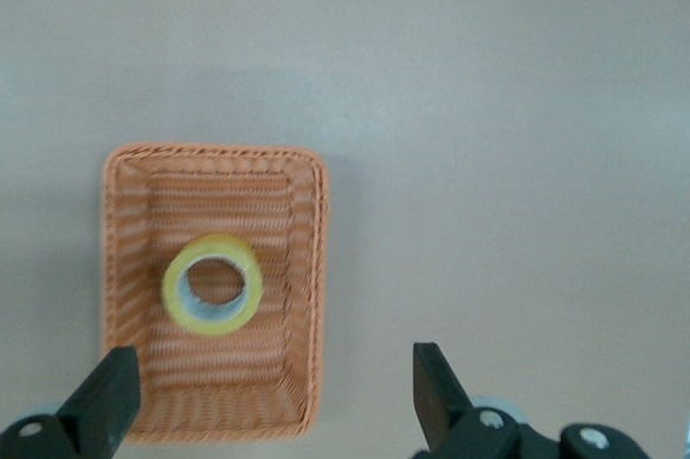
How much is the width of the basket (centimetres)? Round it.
approx. 24 cm
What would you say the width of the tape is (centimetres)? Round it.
approx. 11 cm
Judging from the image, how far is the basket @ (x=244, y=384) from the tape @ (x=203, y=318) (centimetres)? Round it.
approx. 12 cm
